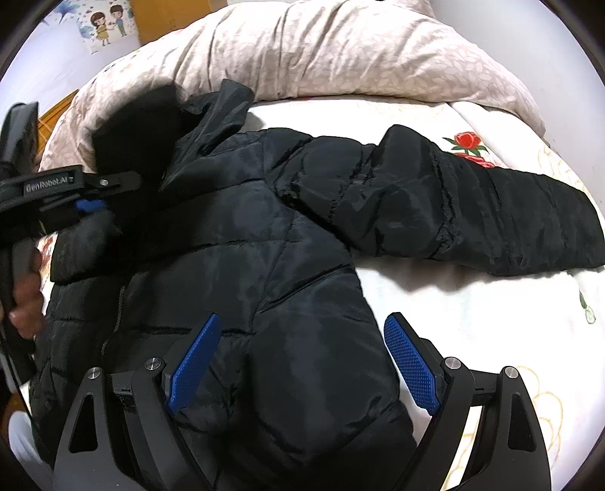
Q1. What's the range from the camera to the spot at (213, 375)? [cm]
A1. 13.0 centimetres

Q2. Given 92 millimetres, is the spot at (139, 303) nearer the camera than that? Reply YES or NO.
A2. NO

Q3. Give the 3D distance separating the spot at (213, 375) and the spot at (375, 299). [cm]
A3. 13.5 centimetres

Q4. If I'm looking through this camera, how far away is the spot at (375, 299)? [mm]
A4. 181 millimetres

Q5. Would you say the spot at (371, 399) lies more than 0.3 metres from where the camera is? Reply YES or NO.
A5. NO

